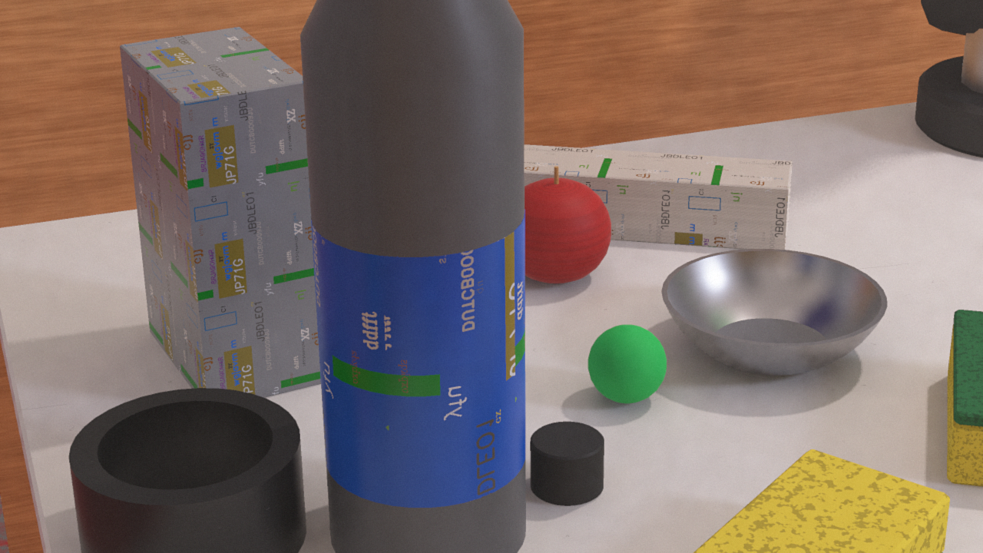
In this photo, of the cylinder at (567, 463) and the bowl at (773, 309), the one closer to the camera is the cylinder.
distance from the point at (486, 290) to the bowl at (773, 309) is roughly 31 cm
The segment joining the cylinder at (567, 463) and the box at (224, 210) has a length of 21 cm.
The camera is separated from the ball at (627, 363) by 88 cm.
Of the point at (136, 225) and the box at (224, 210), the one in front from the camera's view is the box at (224, 210).
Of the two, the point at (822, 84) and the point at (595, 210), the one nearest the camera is the point at (595, 210).
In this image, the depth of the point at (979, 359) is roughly 86 cm.
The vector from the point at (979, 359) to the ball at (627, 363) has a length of 17 cm.
